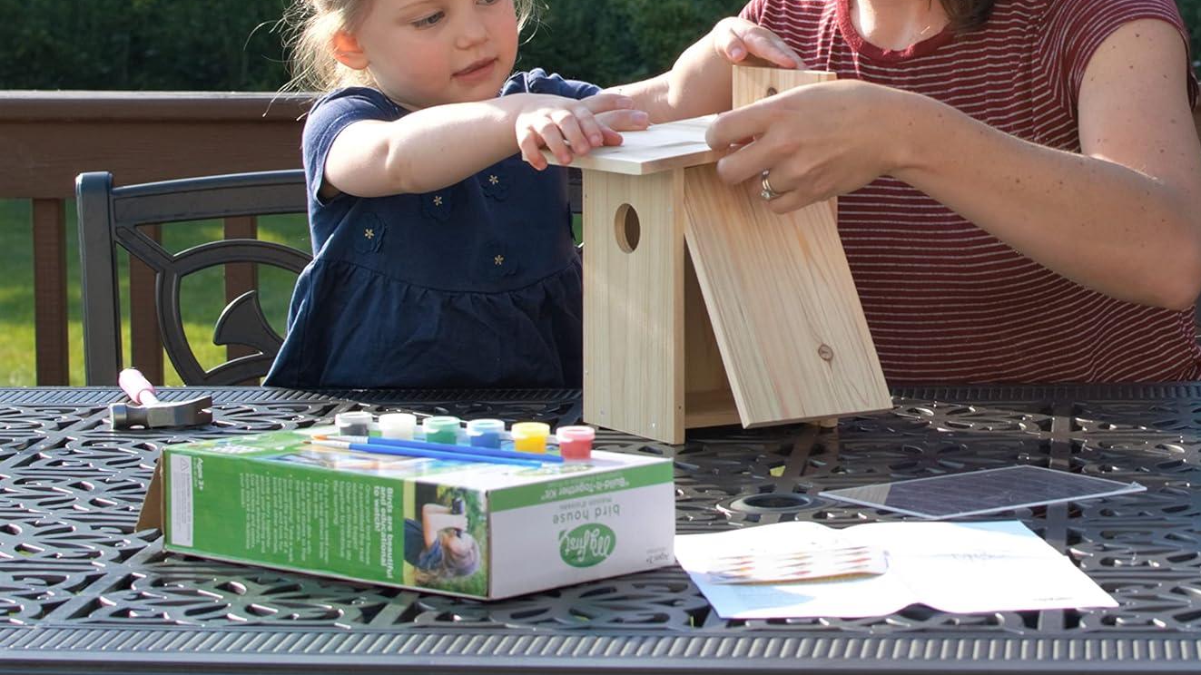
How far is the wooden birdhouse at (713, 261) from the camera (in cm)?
238.1
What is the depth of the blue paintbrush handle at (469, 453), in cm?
203.9
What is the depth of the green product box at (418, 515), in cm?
198.7
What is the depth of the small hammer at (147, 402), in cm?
242.3
